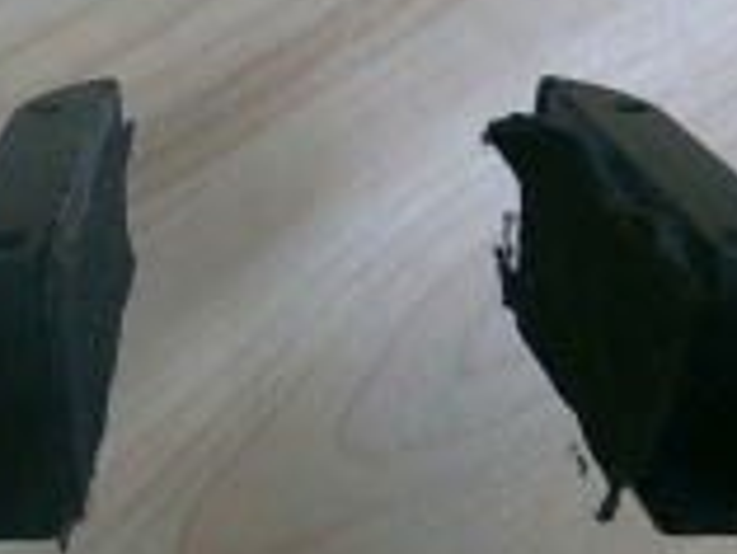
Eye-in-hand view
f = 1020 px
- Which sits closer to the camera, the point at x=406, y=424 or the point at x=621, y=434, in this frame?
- That's the point at x=621, y=434.
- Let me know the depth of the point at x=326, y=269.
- I'd estimate 0.151 m.
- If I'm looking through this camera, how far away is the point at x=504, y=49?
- Depth: 0.152 m.
